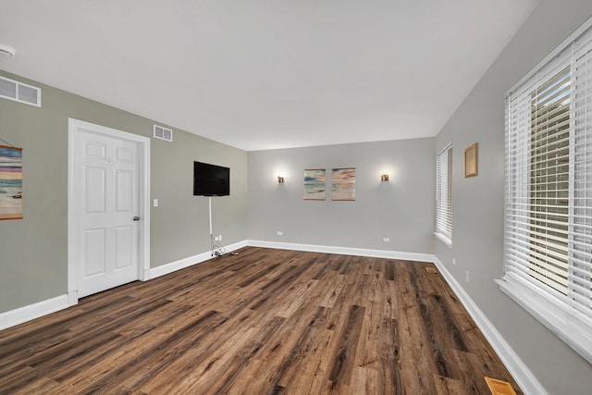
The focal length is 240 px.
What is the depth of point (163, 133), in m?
3.998
